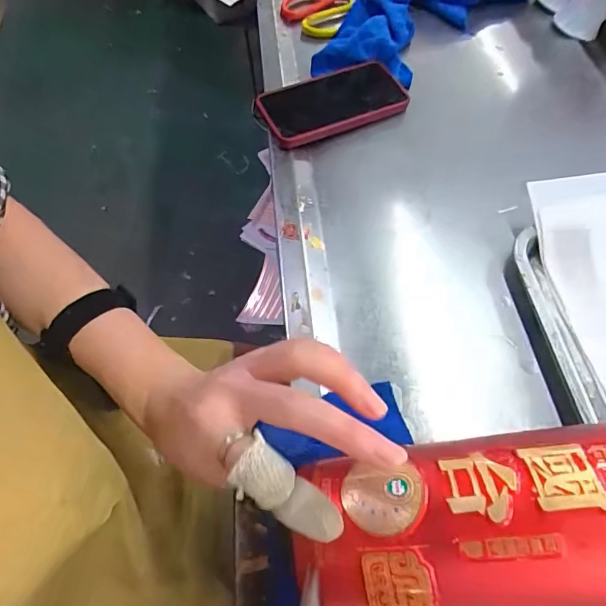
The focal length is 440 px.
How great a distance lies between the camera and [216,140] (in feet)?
5.130

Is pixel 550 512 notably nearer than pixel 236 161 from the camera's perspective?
Yes

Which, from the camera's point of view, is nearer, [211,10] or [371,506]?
[371,506]

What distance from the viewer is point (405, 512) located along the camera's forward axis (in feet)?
0.669

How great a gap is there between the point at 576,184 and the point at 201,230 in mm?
1458

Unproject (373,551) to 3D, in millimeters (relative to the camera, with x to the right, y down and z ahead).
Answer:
(31, 111, 200)

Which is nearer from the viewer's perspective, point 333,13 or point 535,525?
point 535,525

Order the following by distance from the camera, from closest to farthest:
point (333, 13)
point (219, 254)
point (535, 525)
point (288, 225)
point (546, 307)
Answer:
point (535, 525)
point (546, 307)
point (288, 225)
point (333, 13)
point (219, 254)

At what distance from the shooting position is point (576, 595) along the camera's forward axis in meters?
0.198

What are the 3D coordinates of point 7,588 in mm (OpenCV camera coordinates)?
(-120, 116, 173)

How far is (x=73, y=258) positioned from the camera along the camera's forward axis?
339mm

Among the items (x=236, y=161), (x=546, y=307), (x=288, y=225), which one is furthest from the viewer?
(x=236, y=161)

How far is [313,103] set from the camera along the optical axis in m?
0.511

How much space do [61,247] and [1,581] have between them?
0.792ft

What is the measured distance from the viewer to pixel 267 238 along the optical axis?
76.6 cm

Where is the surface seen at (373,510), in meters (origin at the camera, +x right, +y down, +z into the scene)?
(0.032, 0.097, 0.208)

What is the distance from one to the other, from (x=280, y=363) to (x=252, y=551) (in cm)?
14.1

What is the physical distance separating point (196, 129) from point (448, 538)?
1764mm

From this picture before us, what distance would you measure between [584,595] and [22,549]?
239 mm

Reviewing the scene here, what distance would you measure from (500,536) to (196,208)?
5.440 feet

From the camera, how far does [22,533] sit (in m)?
0.176

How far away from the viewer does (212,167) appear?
1.574m

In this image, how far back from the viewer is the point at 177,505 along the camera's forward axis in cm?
33.1
